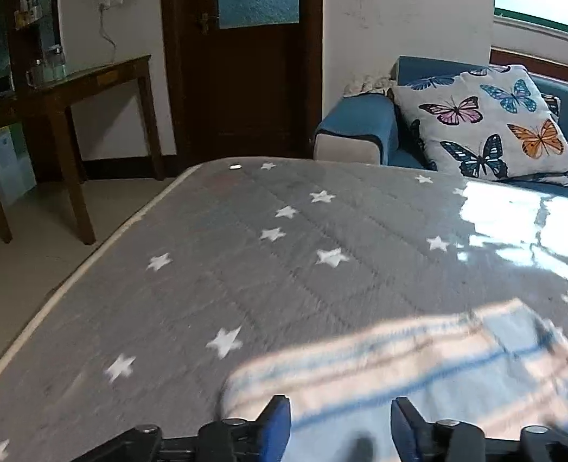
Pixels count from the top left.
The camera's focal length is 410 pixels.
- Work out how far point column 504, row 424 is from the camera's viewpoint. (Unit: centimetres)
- It's roughly 16.6 centimetres from the lens.
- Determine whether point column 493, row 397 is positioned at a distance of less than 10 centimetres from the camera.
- No.
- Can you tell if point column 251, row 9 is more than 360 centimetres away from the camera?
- No.
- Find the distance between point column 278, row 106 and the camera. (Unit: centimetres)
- It's 214.4 centimetres away.
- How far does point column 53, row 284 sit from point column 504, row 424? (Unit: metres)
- About 1.810 metres.
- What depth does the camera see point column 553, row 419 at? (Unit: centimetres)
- Maybe 16.2 centimetres.
